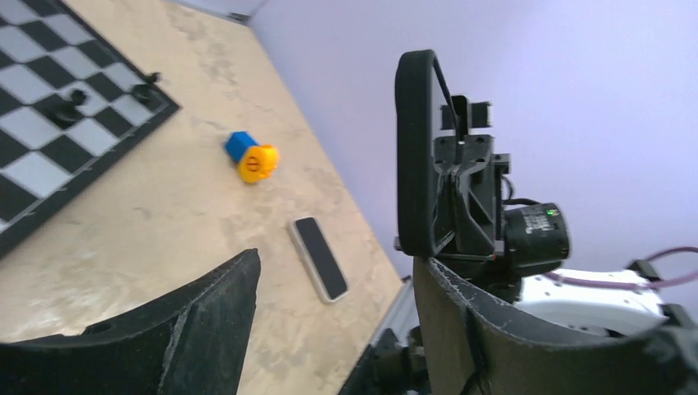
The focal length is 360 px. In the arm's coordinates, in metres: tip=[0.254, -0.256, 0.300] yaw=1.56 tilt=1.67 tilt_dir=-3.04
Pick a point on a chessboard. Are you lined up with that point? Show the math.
Chessboard: at (83, 106)
Spot straight below the gripper: below the image
Error right in the image ≈ -0.149 m
Error up in the image ≈ 0.260 m
Image right, in the arm's axes = (cos(yaw), sin(yaw)) = (cos(1.56), sin(1.56)) = (0.011, 1.000)
Image up, in the arm's axes = (-sin(yaw), cos(yaw)) = (-1.000, 0.011)
Move = error right × image right + error up × image up = -0.149 × (0.011, 1.000) + 0.260 × (-1.000, 0.011) = (-0.262, -0.146) m
Goal = tip + move = (0.254, -0.256) + (-0.262, -0.146) = (-0.008, -0.402) m
Distance to move = √((-0.262)² + (-0.146)²) = 0.300 m
Lined up (within 0.02 m)? 0.300 ≥ 0.02, so no
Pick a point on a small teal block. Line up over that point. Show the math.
Small teal block: at (240, 140)
Spot straight below the gripper: below the image
Error right in the image ≈ 0.015 m
Error up in the image ≈ 0.379 m
Image right, in the arm's axes = (cos(yaw), sin(yaw)) = (cos(1.56), sin(1.56)) = (0.011, 1.000)
Image up, in the arm's axes = (-sin(yaw), cos(yaw)) = (-1.000, 0.011)
Move = error right × image right + error up × image up = 0.015 × (0.011, 1.000) + 0.379 × (-1.000, 0.011) = (-0.379, 0.019) m
Goal = tip + move = (0.254, -0.256) + (-0.379, 0.019) = (-0.125, -0.237) m
Distance to move = √((-0.379)² + 0.019²) = 0.379 m
Lined up already (within 0.02 m)? 0.379 ≥ 0.02, so no
